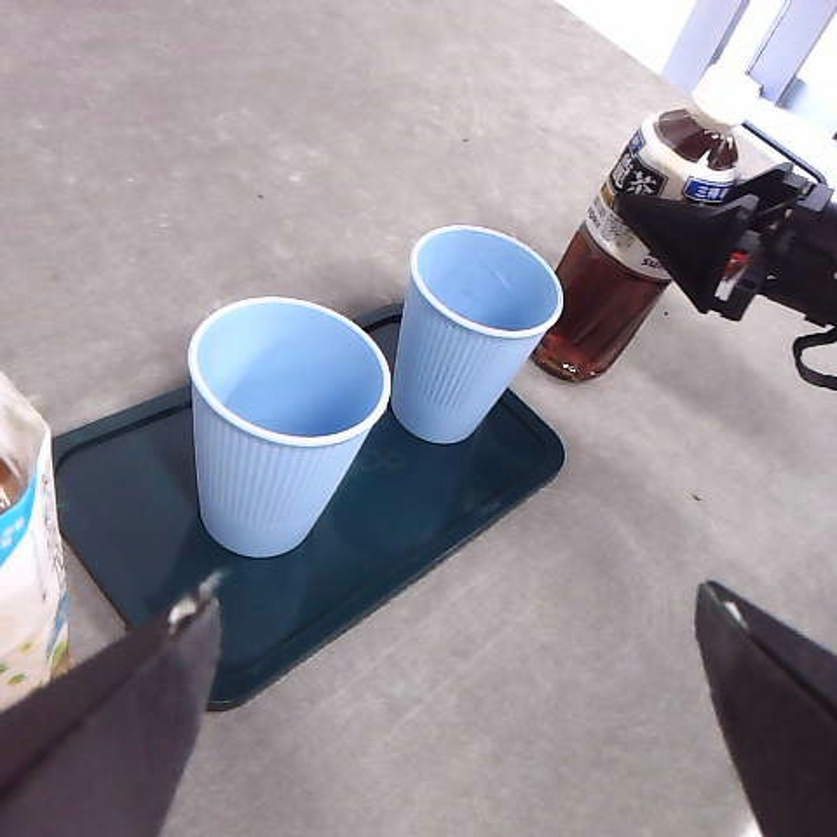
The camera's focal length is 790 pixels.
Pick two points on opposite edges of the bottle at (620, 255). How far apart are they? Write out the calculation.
Actual size ≈ 21.2 cm
Edges: (546, 371), (739, 74)
Size in pixels = √((739 − 546)² + (371 − 74)²) = 354 px
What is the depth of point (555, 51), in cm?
90.9
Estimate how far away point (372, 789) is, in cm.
34.2
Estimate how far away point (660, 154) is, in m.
0.42
